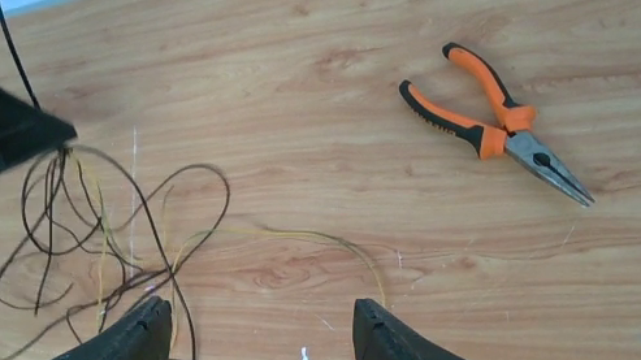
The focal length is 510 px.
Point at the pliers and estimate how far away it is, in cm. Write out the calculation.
Position in the image: (511, 139)
Endpoints: (484, 159), (525, 105)
Span in the image = √((525 − 484)² + (159 − 105)²) = 68 px
True span ≈ 4.4 cm
Distance from the camera = focal length × true span ÷ span in the image = 510 × 4.4 ÷ 68 = 33.0 cm
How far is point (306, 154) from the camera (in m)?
0.42
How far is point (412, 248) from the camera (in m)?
0.37
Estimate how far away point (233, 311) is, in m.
0.41
